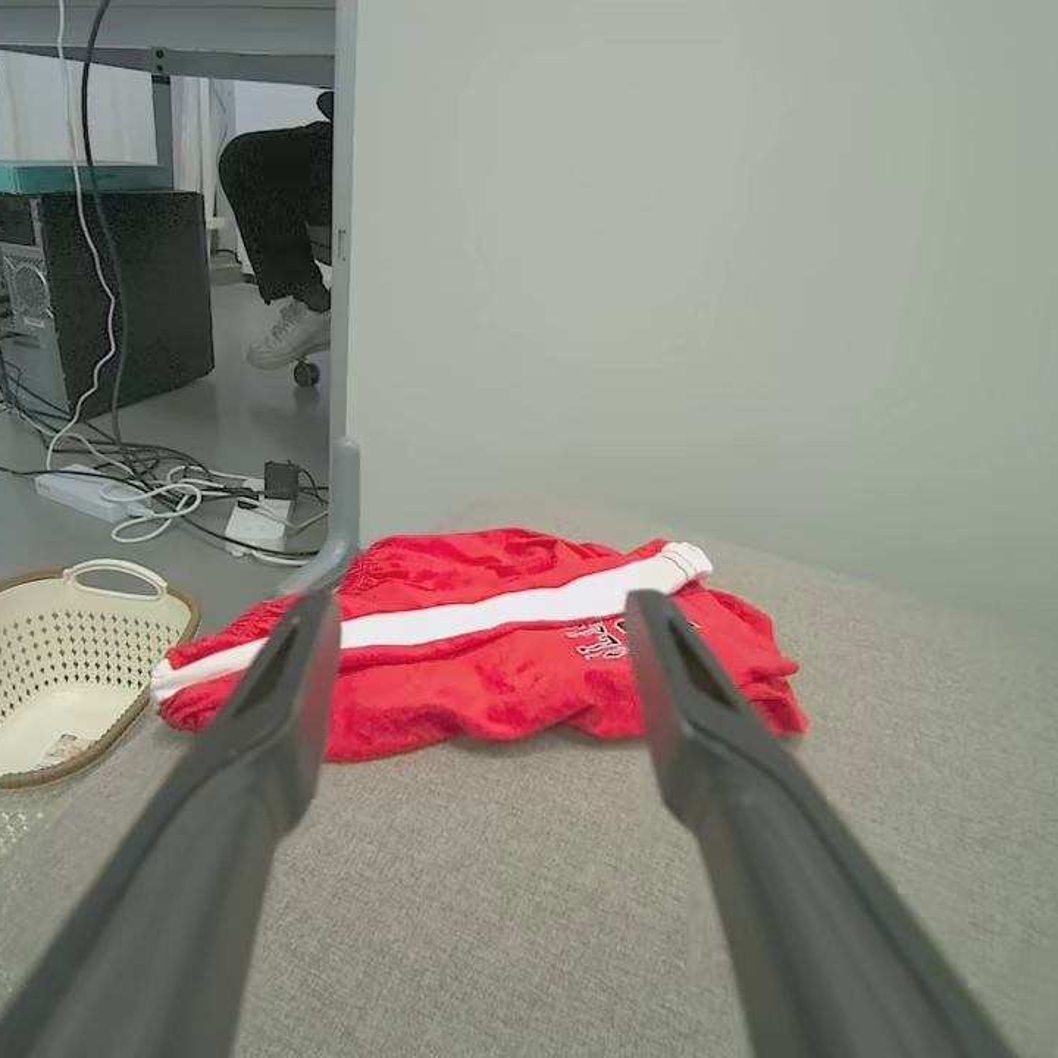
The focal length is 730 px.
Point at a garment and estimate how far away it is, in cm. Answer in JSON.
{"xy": [279, 159], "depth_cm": 162.1}
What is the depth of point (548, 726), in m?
0.329
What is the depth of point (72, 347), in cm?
144.9
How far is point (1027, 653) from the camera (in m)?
0.435
